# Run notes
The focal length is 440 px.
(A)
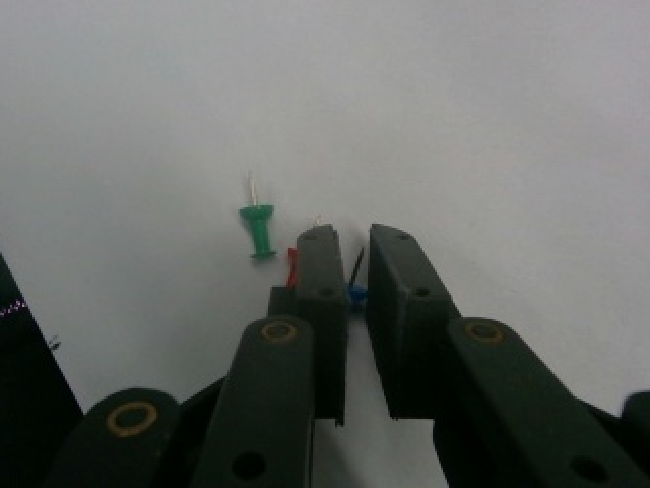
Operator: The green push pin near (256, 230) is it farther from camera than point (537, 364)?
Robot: yes
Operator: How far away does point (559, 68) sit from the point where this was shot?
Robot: About 4.7in from the camera.
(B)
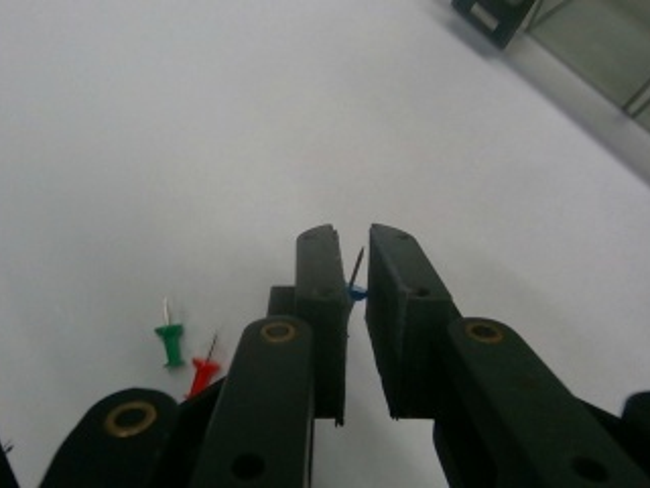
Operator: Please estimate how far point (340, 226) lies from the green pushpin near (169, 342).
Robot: About 2.7in, straight-line.
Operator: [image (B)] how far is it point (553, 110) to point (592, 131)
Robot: Approximately 0.6in.
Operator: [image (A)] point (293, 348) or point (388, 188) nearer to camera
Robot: It's point (293, 348).
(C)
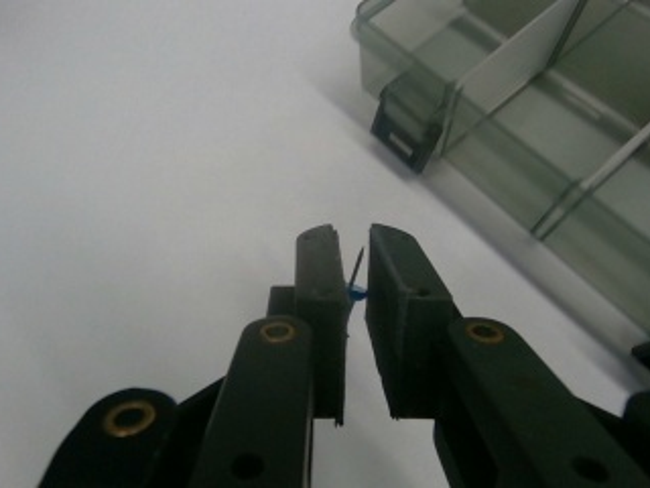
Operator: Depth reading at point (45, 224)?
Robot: Estimated at 7.3in.
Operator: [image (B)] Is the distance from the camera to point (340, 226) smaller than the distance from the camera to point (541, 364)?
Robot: no
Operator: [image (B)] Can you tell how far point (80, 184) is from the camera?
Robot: Point (80, 184) sits about 6.5in away.
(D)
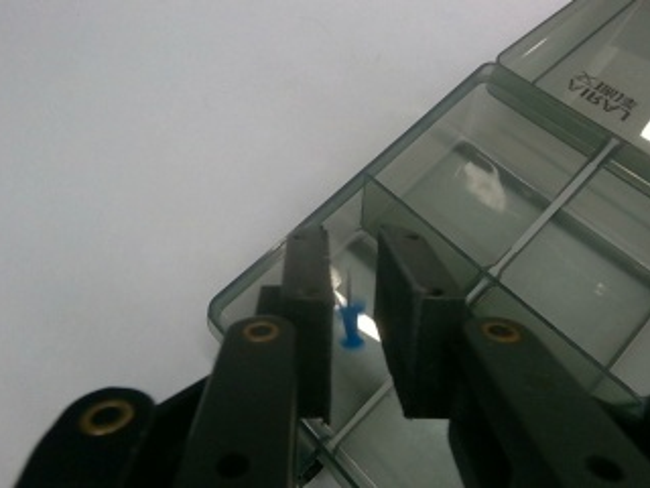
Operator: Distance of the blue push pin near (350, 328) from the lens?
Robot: I'd say 6.2in.
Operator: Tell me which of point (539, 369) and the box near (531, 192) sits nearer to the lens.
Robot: I'd say point (539, 369).
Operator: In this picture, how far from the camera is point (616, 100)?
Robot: Looks like 7.6in.
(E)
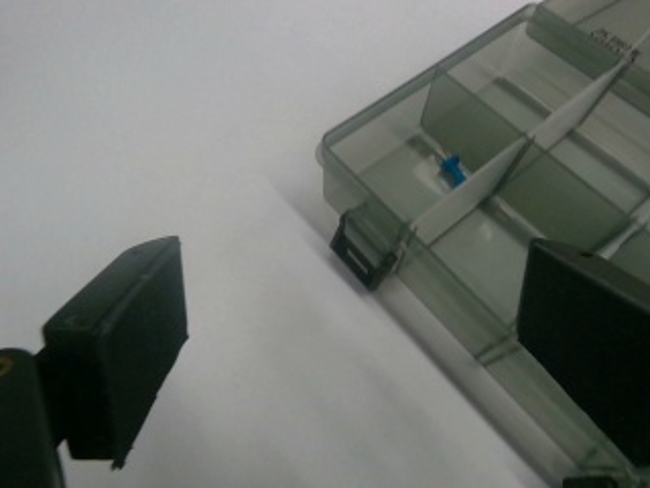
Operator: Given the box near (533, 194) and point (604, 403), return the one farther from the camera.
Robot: The box near (533, 194) is further.
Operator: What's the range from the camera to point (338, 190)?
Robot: Roughly 6.9in from the viewpoint.
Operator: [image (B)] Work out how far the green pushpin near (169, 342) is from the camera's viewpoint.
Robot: The green pushpin near (169, 342) sits about 5.5in away.
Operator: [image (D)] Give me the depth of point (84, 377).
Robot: It's about 6.1in away.
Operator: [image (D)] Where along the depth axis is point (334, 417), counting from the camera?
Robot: 5.8in from the camera.
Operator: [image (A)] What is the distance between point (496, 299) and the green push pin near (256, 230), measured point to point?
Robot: 2.4in or so.
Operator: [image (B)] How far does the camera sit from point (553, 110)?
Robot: I'd estimate 6.3in.
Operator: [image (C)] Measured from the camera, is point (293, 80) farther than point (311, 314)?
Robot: yes
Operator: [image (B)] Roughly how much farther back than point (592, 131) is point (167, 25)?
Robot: Around 1.1in deeper.
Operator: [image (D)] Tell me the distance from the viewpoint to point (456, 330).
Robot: That's 2.9in.
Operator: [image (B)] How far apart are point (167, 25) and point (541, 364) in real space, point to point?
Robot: 7.5in or so.
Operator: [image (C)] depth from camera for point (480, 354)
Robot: Somewhere near 2.6in.
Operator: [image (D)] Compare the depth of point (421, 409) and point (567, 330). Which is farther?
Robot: It would be point (567, 330).
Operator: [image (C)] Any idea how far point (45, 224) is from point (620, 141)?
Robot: About 9.3in, straight-line.
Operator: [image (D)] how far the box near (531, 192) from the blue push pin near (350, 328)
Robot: ~3.6in
